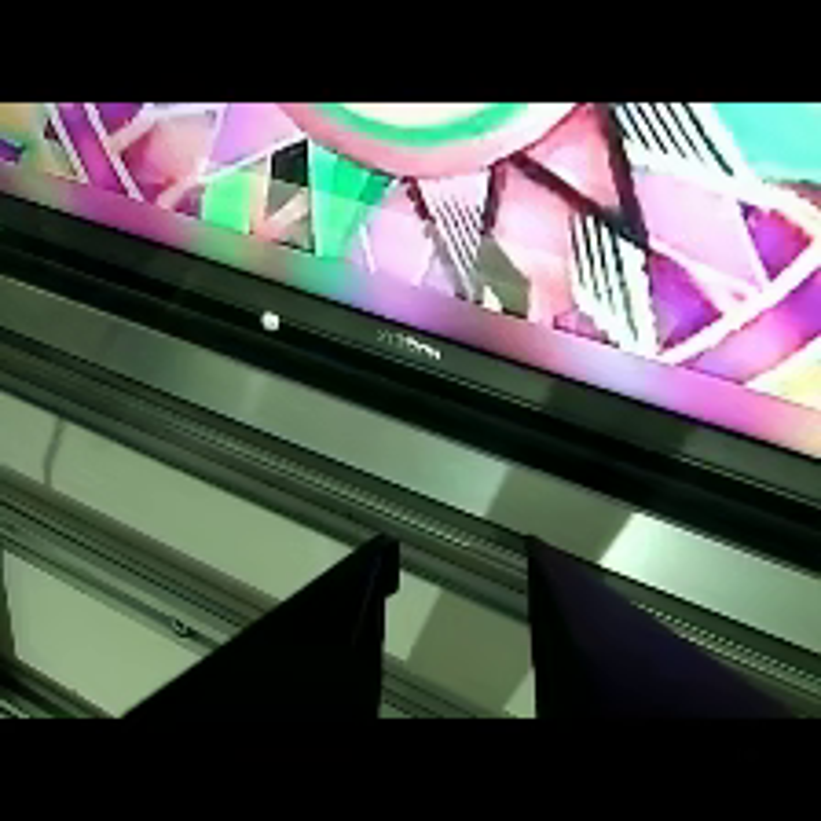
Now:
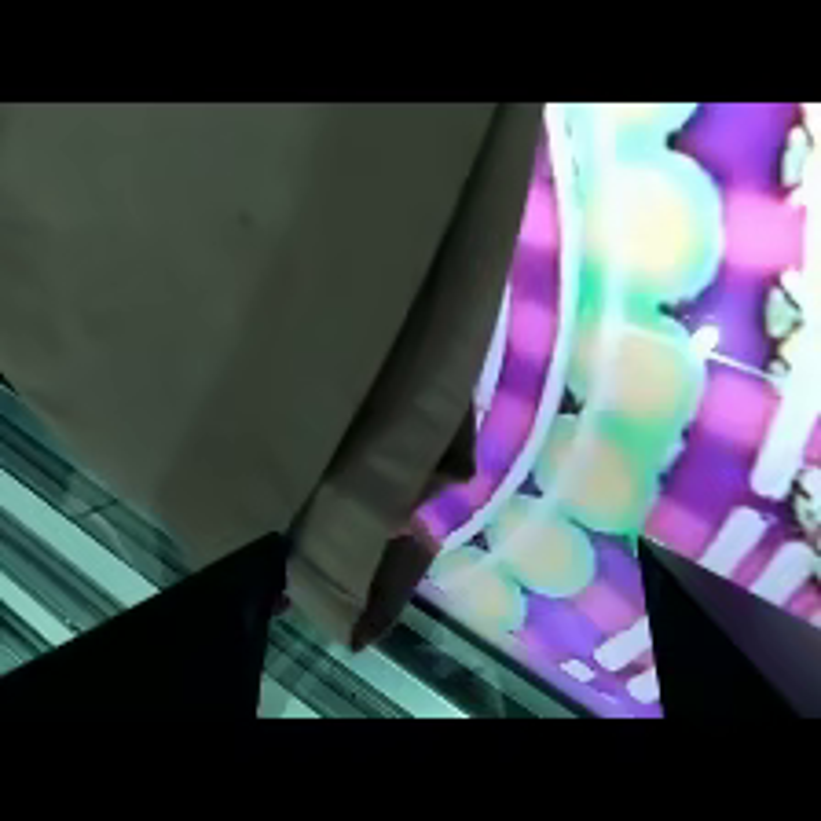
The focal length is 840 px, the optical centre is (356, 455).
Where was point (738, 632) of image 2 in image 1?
on the gripper
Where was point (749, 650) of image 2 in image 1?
on the gripper
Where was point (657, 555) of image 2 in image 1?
on the gripper
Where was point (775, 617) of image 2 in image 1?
on the gripper
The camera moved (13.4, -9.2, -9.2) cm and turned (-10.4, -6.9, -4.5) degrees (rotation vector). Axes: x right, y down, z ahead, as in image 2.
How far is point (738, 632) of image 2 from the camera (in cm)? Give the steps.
Same point in image 1: it moves with the camera, so can't triangulate
Depth ≈ 12.1 cm
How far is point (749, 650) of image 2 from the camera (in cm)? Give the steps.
Same point in image 1: it moves with the camera, so can't triangulate
Depth ≈ 11.6 cm
